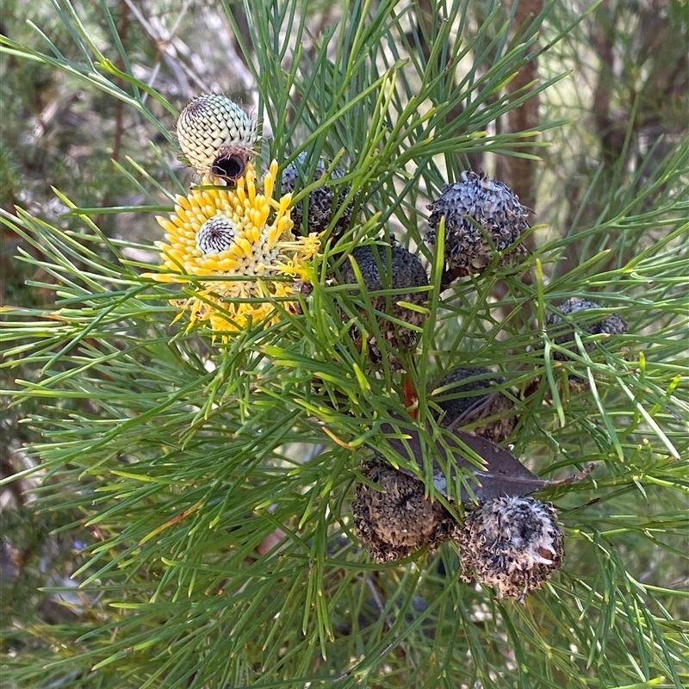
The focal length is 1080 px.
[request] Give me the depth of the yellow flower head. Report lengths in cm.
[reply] around 20.5 centimeters
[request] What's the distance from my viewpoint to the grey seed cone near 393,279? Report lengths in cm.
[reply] around 22.9 centimeters
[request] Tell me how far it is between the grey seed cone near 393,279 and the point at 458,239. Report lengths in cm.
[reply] around 1.6 centimeters
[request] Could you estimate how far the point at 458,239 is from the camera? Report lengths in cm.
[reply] around 22.4 centimeters
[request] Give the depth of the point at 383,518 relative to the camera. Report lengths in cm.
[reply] around 23.3 centimeters
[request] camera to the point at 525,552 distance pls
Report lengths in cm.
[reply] around 21.5 centimeters
